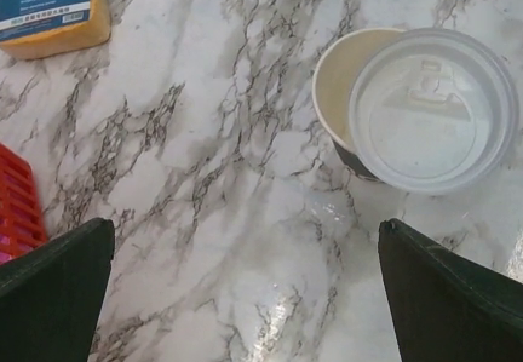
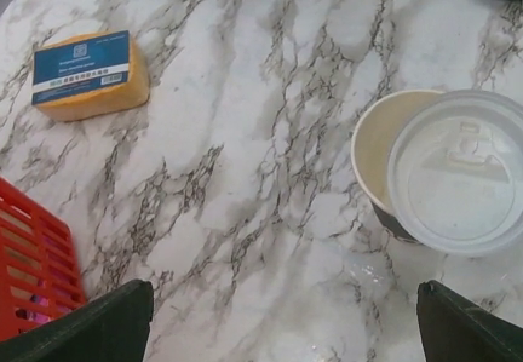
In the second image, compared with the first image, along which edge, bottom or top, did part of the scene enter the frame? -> top
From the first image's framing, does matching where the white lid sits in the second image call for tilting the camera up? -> yes
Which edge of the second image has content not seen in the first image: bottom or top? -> top
